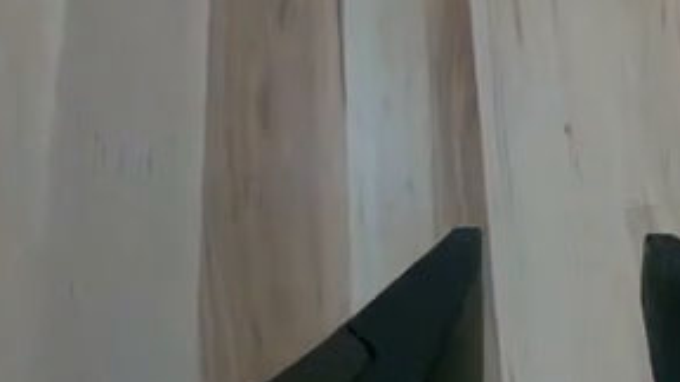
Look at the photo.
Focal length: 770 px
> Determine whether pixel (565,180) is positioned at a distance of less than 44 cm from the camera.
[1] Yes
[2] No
[1]
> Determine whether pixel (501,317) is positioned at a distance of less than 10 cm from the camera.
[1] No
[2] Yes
[1]
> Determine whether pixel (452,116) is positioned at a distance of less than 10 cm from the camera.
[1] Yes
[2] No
[2]
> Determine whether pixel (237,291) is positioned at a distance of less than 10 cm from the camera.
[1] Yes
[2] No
[2]
